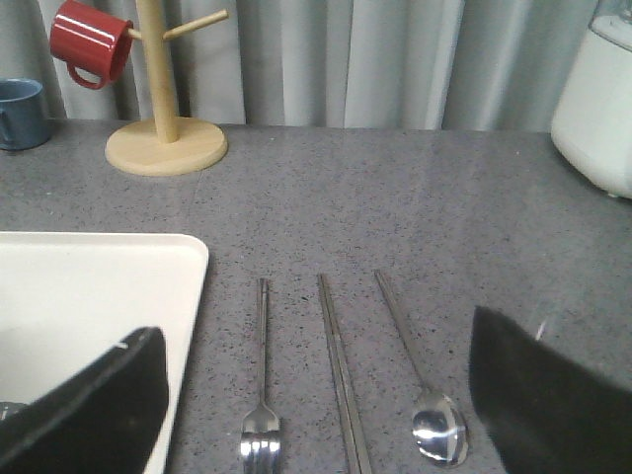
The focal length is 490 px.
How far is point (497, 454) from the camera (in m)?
0.31
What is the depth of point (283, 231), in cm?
49.5
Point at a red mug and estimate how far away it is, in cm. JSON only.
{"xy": [92, 41], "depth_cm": 51.9}
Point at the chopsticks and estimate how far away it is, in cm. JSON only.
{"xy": [341, 379], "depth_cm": 35.0}
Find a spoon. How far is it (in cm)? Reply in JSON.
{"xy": [425, 396], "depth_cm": 34.4}
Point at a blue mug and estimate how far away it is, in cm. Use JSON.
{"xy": [22, 111], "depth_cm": 58.5}
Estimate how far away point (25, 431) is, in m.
0.07
